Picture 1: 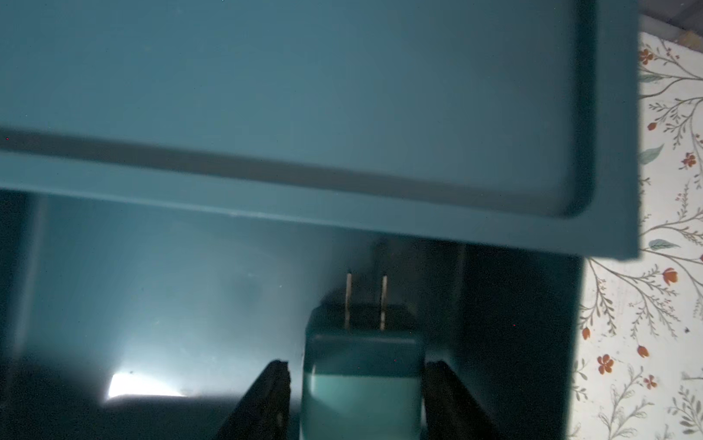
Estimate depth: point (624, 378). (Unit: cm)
27.0
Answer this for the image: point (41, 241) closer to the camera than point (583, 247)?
No.
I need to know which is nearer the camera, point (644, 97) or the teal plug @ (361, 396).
teal plug @ (361, 396)
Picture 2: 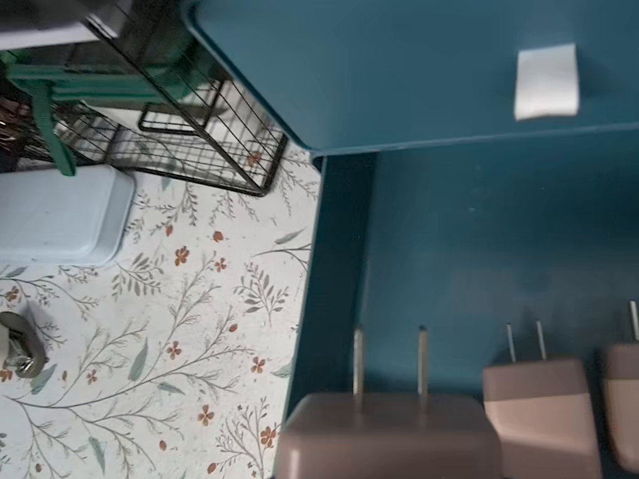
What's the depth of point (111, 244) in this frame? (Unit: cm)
43.9
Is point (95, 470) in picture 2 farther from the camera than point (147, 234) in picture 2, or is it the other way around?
point (147, 234) in picture 2
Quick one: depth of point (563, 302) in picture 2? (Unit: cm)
18.1
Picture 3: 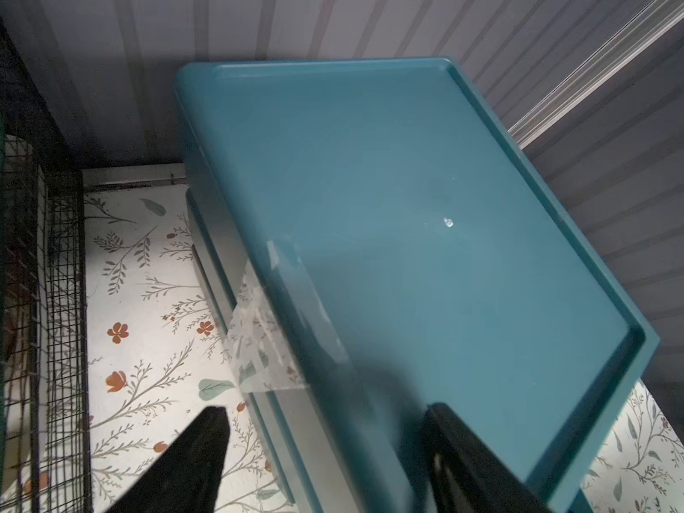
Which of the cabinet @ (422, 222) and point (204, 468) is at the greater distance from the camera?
cabinet @ (422, 222)
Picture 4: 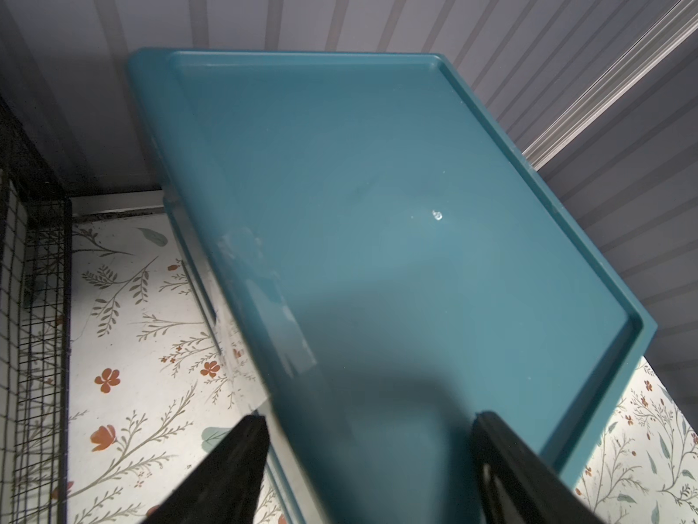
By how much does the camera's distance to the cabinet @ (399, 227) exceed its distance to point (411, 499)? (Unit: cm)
4.1
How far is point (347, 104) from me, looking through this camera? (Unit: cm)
13.7
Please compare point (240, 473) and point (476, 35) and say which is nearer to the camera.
point (240, 473)
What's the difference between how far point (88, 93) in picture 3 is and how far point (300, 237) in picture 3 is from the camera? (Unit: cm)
14.0
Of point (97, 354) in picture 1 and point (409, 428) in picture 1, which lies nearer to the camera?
point (409, 428) in picture 1
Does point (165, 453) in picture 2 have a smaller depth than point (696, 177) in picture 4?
Yes.
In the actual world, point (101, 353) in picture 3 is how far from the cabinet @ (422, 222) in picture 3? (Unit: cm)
28.6
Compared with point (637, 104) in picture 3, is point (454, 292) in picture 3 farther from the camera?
No.
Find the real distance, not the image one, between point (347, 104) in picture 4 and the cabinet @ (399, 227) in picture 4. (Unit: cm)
6.3
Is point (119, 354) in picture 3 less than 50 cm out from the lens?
Yes.
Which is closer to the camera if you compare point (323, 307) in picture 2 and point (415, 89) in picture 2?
point (415, 89) in picture 2
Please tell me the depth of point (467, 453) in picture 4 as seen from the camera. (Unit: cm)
8.6
